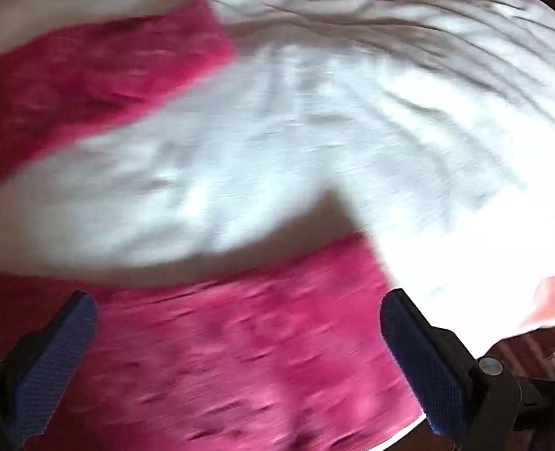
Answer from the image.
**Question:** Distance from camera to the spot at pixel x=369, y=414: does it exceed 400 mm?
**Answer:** No

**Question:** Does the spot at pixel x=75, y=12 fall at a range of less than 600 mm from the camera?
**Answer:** Yes

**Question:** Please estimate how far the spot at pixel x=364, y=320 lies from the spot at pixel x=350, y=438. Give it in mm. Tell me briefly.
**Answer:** Around 91 mm, point to point.

